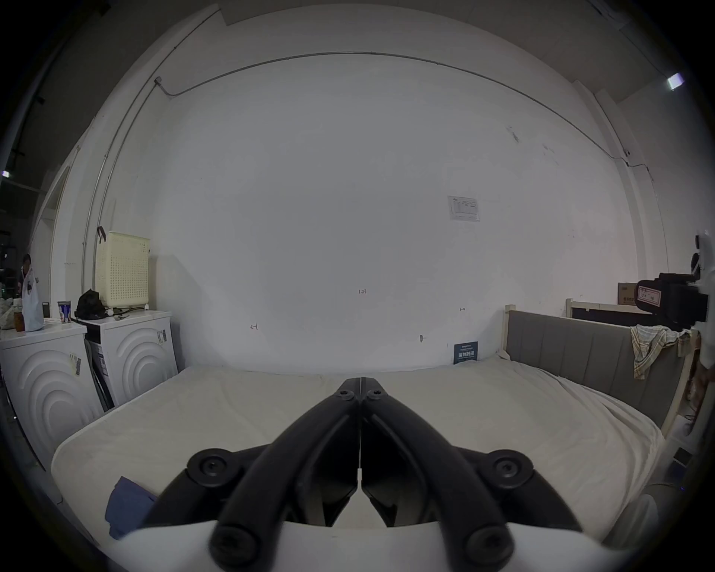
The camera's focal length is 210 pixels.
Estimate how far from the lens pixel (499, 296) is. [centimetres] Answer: 120.9 centimetres.
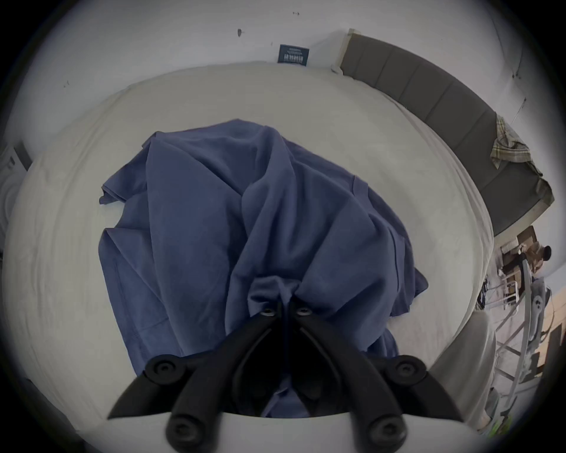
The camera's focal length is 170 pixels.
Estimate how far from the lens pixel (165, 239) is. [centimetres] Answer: 11.1 centimetres.
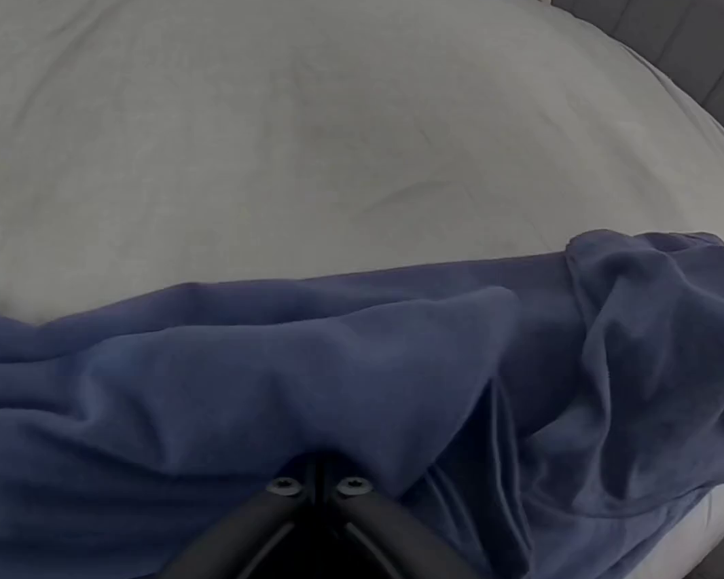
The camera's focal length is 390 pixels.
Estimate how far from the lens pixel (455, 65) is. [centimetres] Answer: 31.8 centimetres.
